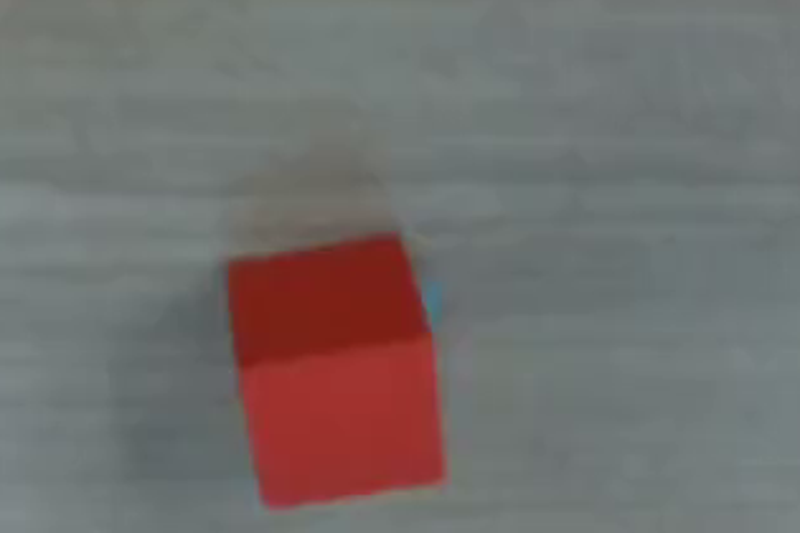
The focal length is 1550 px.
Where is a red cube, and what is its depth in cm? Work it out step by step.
Pixel: (333, 338)
Edge pixels: (318, 247), (357, 493)
Span in pixels = sqrt((357 - 318)^2 + (493 - 247)^2) = 249 px
True span: about 3.4 cm
Distance = focal length * true span / span in pixels = 1550 * 3.4 / 249 = 21.2 cm
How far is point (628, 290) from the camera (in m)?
0.226
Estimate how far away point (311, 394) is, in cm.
20.1
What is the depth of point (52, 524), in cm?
24.3
